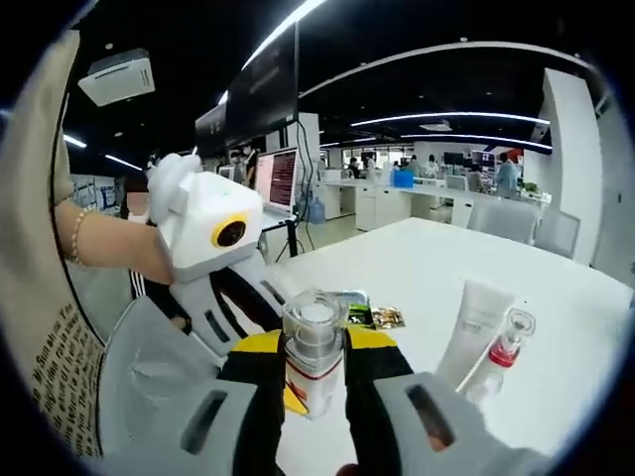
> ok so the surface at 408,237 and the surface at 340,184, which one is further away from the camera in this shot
surface at 340,184
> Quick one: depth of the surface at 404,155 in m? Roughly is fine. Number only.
5.0
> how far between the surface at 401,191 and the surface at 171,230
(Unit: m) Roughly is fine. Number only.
2.7
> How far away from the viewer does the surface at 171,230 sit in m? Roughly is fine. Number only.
0.1
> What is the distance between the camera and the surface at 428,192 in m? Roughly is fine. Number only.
2.3
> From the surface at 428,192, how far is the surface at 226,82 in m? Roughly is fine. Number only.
3.3
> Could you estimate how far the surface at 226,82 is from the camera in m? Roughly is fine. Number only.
2.3
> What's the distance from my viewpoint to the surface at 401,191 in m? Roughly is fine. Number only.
2.5
